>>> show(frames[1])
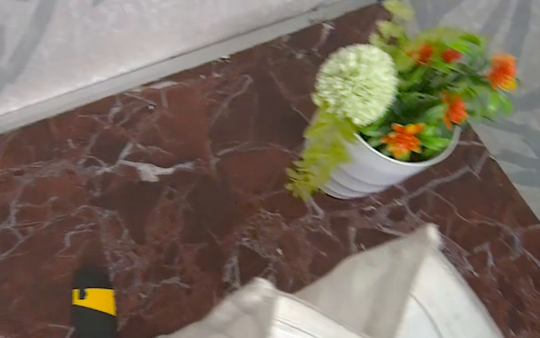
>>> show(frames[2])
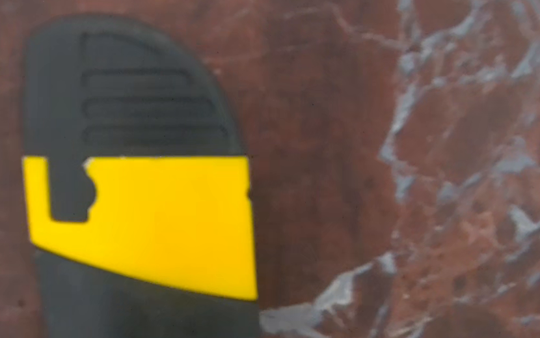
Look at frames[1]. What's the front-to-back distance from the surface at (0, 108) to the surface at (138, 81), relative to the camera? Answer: Around 7.3 cm, I think.
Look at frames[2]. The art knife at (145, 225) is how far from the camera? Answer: Roughly 7.1 cm.
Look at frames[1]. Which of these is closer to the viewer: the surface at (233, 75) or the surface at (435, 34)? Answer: That's the surface at (435, 34).
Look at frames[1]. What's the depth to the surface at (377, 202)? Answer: Depth: 56.8 cm.
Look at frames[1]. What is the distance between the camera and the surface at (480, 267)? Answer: Depth: 57.9 cm.
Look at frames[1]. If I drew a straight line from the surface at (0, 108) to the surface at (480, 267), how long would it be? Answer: That's roughly 58.7 cm.
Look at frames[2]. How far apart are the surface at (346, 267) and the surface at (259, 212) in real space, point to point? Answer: Estimated: 2.2 cm.
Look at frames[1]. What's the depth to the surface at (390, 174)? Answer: 46.9 cm, roughly.
